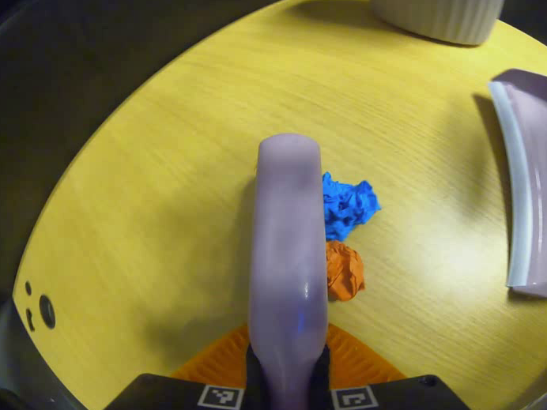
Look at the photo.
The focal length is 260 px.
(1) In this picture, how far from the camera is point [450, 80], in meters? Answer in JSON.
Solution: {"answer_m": 0.201}
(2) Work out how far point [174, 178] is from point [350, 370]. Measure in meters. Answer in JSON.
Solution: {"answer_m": 0.223}
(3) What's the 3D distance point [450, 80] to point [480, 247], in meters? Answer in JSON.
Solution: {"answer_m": 0.211}
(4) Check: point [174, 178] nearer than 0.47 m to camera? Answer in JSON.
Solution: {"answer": true}
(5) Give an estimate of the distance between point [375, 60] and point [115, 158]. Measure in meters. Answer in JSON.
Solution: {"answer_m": 0.333}
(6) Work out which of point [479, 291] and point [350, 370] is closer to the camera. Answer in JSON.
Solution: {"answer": "point [350, 370]"}
